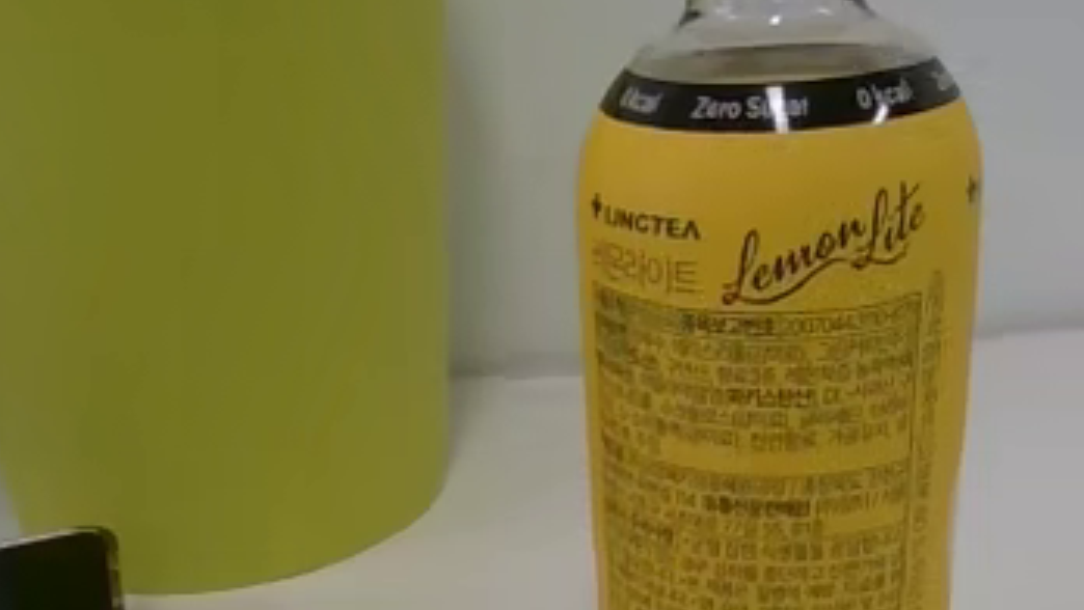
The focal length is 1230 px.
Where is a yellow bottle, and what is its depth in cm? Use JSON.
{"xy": [780, 247], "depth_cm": 17.0}
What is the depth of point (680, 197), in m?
0.174
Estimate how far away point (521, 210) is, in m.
0.517
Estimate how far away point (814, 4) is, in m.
0.175
